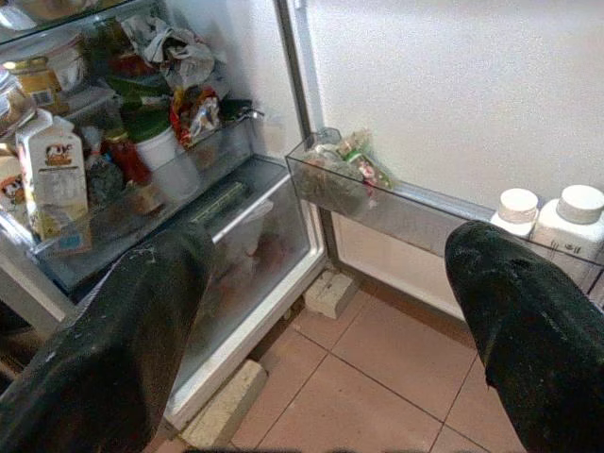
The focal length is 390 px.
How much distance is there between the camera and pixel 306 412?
818mm

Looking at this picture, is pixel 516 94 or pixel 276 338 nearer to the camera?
pixel 516 94

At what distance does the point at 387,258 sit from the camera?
831 millimetres

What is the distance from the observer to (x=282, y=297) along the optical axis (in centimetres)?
89.7

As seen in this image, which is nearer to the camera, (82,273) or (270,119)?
(82,273)

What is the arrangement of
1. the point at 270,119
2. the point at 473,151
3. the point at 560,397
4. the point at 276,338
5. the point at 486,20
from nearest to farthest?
the point at 560,397
the point at 486,20
the point at 473,151
the point at 270,119
the point at 276,338

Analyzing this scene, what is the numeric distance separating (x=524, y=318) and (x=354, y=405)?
83.8 cm

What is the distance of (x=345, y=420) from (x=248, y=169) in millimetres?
572

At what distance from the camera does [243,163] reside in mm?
859

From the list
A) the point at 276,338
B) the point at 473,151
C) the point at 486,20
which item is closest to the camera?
the point at 486,20

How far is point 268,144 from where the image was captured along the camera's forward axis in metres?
0.828

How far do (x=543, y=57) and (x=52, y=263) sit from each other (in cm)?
71.9

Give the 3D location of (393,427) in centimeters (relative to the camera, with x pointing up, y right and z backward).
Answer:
(-41.3, 18.1, -77.6)

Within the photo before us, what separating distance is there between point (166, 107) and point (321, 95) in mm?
289

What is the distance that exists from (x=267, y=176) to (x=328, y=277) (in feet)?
1.057

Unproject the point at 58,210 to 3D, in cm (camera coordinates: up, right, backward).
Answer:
(2.1, -37.8, -58.8)

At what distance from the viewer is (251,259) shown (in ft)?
2.674

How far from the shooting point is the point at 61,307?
0.513 meters

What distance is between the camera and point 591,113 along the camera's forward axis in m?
0.417

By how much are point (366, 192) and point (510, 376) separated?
539mm

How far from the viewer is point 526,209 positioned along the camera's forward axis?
41.8cm

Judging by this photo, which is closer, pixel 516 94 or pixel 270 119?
pixel 516 94

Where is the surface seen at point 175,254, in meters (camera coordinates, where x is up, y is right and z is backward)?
(-0.006, -0.027, -0.080)
